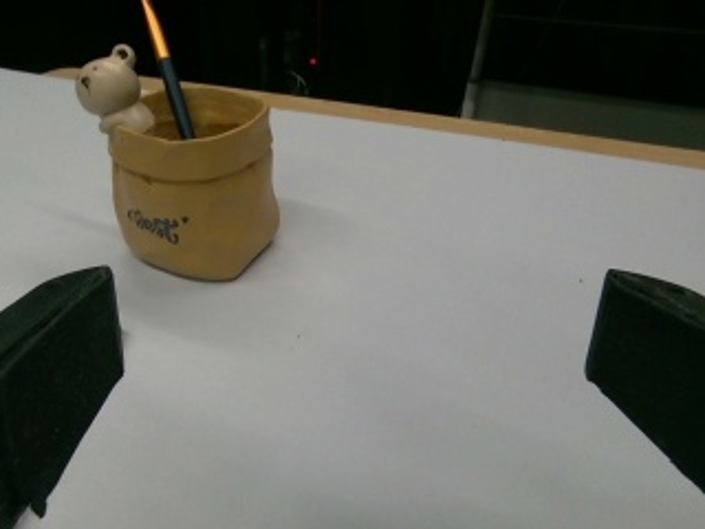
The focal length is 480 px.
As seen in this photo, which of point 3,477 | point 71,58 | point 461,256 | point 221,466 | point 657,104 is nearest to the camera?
point 3,477

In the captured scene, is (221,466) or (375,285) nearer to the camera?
(221,466)

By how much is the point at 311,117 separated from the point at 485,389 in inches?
12.40

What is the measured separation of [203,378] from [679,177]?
34.4cm

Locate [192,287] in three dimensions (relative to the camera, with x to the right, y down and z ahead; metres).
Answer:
(-0.080, 0.012, 0.234)

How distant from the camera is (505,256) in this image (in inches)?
10.44

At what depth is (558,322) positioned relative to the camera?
22.4 cm

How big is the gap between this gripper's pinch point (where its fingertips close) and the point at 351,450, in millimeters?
80

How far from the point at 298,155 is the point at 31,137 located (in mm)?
232

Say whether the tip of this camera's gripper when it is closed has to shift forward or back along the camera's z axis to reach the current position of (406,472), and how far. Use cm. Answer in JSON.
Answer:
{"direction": "forward", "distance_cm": 5.0}

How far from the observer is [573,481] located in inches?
6.42

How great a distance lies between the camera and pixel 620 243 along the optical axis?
279mm

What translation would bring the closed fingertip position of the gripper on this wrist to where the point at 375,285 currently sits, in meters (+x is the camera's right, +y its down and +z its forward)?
(0.012, 0.004, 0.129)

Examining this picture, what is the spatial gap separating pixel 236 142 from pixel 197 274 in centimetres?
7.1

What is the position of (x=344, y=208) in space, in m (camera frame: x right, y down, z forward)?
(-0.006, -0.035, 0.303)

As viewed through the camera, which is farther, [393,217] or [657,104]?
[657,104]

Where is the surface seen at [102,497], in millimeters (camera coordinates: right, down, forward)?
(-82, 76, 149)

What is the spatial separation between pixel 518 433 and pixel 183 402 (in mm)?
125

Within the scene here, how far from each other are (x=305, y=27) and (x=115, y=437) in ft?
6.445

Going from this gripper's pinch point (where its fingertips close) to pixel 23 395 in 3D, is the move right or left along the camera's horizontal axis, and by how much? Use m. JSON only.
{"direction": "left", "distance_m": 0.042}

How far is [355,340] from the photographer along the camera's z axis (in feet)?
0.691

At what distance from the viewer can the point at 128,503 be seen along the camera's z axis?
0.148 meters

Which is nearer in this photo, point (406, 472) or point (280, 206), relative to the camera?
point (406, 472)

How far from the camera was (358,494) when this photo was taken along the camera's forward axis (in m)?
0.155

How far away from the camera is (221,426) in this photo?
17.2 cm

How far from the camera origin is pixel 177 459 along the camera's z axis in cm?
16.1

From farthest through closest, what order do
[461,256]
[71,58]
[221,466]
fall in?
1. [71,58]
2. [461,256]
3. [221,466]
